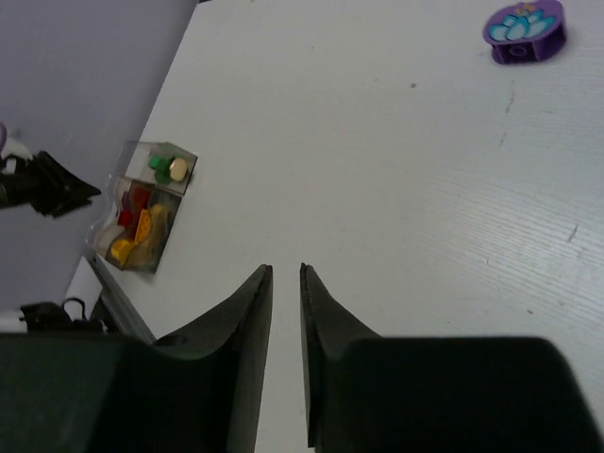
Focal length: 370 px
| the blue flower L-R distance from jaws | Right 19 centimeters. |
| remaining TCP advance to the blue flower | 26 centimeters. |
